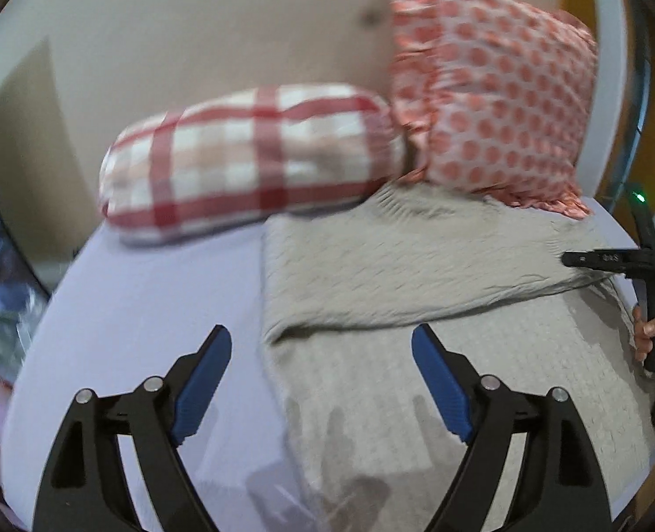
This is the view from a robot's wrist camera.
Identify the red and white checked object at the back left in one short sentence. It is a pillow.
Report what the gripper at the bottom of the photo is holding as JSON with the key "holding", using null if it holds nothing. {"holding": null}
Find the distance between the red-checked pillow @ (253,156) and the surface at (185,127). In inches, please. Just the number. 4.0
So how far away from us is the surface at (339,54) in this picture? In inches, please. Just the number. 12.8
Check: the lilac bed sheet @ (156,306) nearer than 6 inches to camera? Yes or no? No
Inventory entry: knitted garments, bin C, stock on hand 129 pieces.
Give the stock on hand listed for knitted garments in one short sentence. The stock on hand is 129 pieces.
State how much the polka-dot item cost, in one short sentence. I can't tell its price from the photo.
